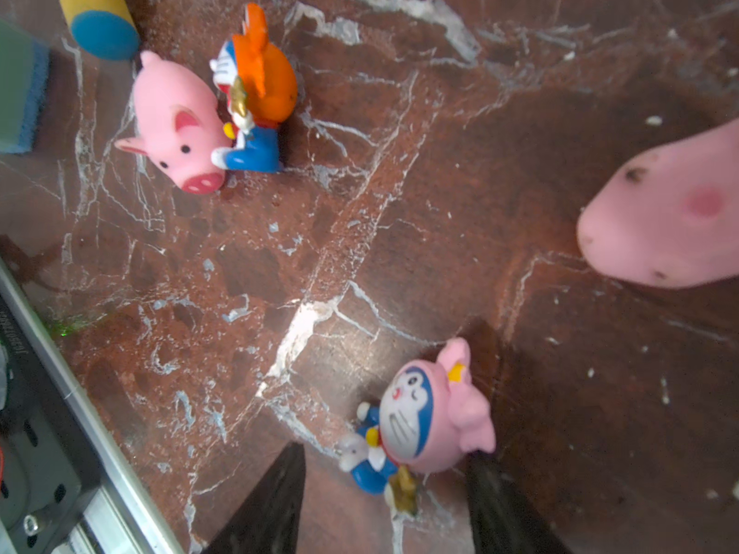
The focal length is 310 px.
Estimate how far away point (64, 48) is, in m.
0.176
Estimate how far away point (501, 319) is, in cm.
10.3
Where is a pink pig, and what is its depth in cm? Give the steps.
Pixel: (175, 102)
Opposite edges: (166, 173), (195, 73)
Size in pixels = sqrt((195 - 166)**2 + (173 - 73)**2) = 104 px
Actual size ~ 3.9 cm
Distance from the camera = focal length * actual size / size in pixels = 310 * 3.9 / 104 = 11.6 cm
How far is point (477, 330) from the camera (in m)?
0.105
